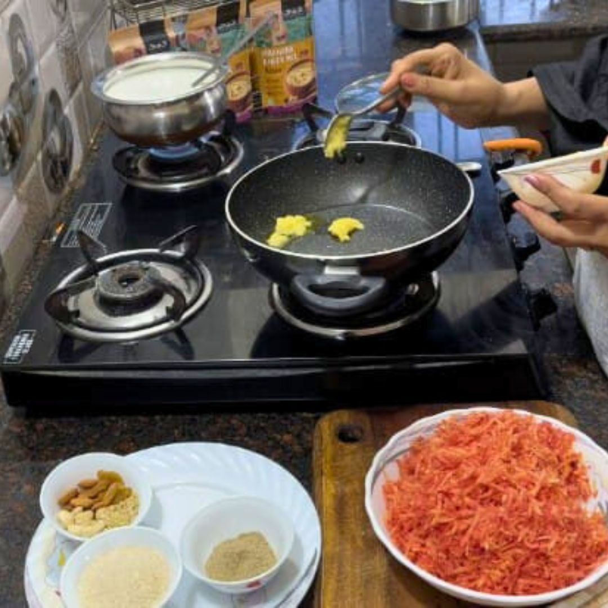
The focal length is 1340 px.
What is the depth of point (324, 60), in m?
2.05
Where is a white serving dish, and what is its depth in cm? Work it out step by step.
Pixel: (90, 471)
Edge pixels: (40, 494), (143, 475)
Apparent span = √((143 − 40)² + (494 − 475)²) = 105 px
True span ≈ 9.7 cm
Distance from the camera = focal length × true span ÷ apparent span = 1340 × 9.7 ÷ 105 = 123.8 cm
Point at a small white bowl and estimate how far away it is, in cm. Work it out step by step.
Pixel: (232, 526)
Edge pixels: (180, 551), (293, 523)
Apparent span = √((293 − 180)² + (551 − 523)²) = 116 px
True span ≈ 10.3 cm
Distance from the camera = focal length × true span ÷ apparent span = 1340 × 10.3 ÷ 116 = 119.0 cm
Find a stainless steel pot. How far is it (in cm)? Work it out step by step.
Pixel: (166, 108)
Edge pixels: (103, 108), (226, 93)
Apparent span = √((226 − 103)² + (108 − 93)²) = 124 px
True span ≈ 15.0 cm
Distance from the camera = focal length × true span ÷ apparent span = 1340 × 15.0 ÷ 124 = 162.1 cm
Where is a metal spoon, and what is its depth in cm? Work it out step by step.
Pixel: (236, 48)
Edge pixels: (192, 86), (275, 13)
Apparent span = √((275 − 192)² + (86 − 13)²) = 111 px
True span ≈ 14.0 cm
Distance from the camera = focal length × true span ÷ apparent span = 1340 × 14.0 ÷ 111 = 169.0 cm
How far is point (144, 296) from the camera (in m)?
1.41
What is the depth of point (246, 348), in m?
1.36
